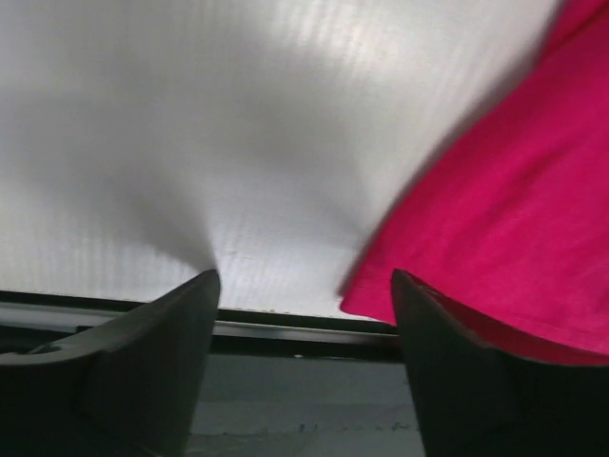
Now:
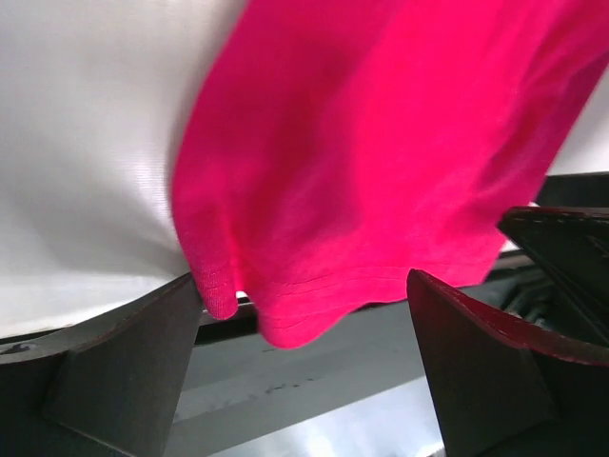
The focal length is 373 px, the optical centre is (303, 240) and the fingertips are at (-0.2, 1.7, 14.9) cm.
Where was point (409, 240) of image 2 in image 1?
[569, 303]
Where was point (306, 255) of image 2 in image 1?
[482, 285]
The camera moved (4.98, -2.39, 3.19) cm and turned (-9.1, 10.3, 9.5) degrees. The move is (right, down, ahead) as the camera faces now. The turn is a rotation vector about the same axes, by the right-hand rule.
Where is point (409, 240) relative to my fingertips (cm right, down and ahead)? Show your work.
Match in image 1: (569, 303)
Lens distortion: small
Corrected for the turn = (569, 303) rotated by (9.1, -10.3, -9.5) degrees = (479, 205)
Disparity in x = 479 - 409 = 70 px
Pixels from centre = 479 - 303 = 176 px
Depth = (focal length * move right - pixels from centre * move ahead) / disparity = (373 * 4.98 - 176 * 3.19) / 70 = (1857.54 - 561.44) / 70 = 1296.1 / 70 = 18.5 cm
Right of the camera = (x - centre x) * depth / focal length = (409 - 303) * 18.5 / 373 = 5.3 cm
Down from the camera = (y - centre y) * depth / focal length = (240 - 240) * 18.5 / 373 = 0.0 cm
From the fingertips = (right, down, depth) - fingertips = (5.3, 0.0, 18.5) - (-0.2, 1.7, 14.9) = (5.5, -1.7, 3.6) cm
Would the fingertips close on that exact spot? no
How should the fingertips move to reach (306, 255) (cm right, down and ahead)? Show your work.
Match in image 1: (482, 285)
Lens distortion: small
Corrected for the turn = (482, 285) rotated by (9.1, -10.3, -9.5) degrees = (405, 202)
Disparity in x = 405 - 306 = 99 px
Pixels from centre = 405 - 303 = 102 px
Depth = (focal length * move right - pixels from centre * move ahead) / disparity = (373 * 4.98 - 102 * 3.19) / 99 = (1857.54 - 325.38) / 99 = 1532.16 / 99 = 15.5 cm
Right of the camera = (x - centre x) * depth / focal length = (306 - 303) * 15.5 / 373 = 0.1 cm
Down from the camera = (y - centre y) * depth / focal length = (255 - 240) * 15.5 / 373 = 0.6 cm
From the fingertips = (right, down, depth) - fingertips = (0.1, 0.6, 15.5) - (-0.2, 1.7, 14.9) = (0.3, -1.1, 0.6) cm
Would the fingertips close on that exact spot? maybe
